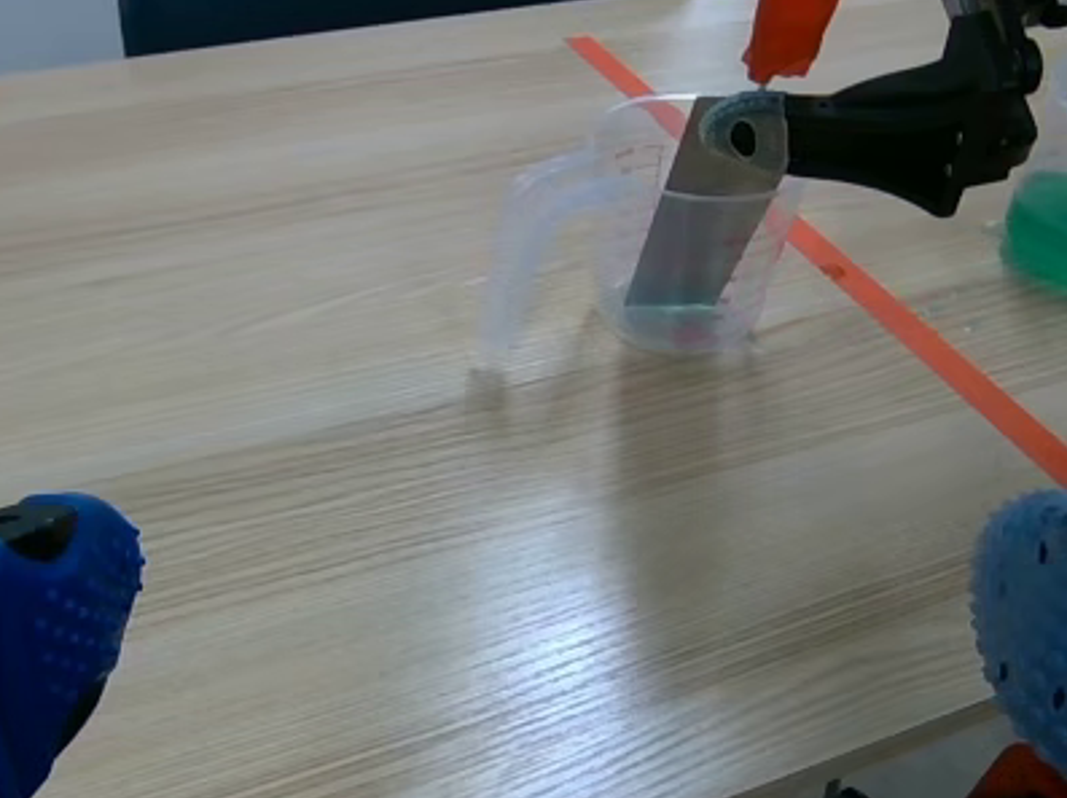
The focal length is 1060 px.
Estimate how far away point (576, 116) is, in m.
0.631
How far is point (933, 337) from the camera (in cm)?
48.0
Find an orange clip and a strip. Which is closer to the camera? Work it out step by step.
Orange clip: at (796, 1), depth ≈ 30.5 cm
Strip: at (1065, 466), depth ≈ 42.1 cm
Comparison: 30.5 < 42.1
Closer to the camera: orange clip
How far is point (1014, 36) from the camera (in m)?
0.311
